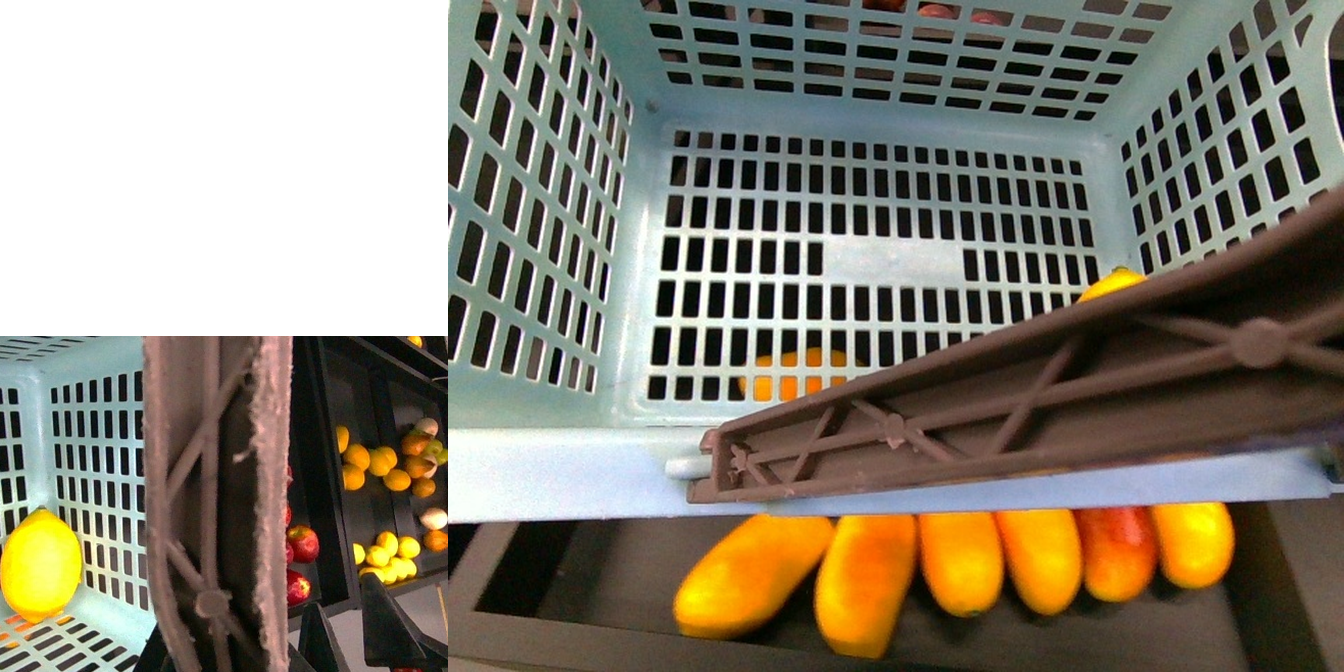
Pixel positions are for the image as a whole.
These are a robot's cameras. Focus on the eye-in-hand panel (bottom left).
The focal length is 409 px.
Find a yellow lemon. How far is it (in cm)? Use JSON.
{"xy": [42, 564], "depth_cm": 32.1}
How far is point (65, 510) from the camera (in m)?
0.35
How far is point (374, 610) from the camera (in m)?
0.30
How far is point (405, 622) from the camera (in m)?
0.28
